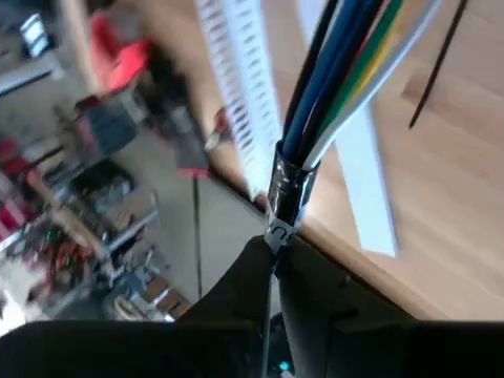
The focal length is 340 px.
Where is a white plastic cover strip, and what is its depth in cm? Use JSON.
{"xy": [230, 17], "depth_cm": 36.7}
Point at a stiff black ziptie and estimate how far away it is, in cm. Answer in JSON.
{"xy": [431, 79], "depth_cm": 31.3}
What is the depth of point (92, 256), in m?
3.921
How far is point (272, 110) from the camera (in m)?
0.470
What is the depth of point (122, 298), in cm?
440.4
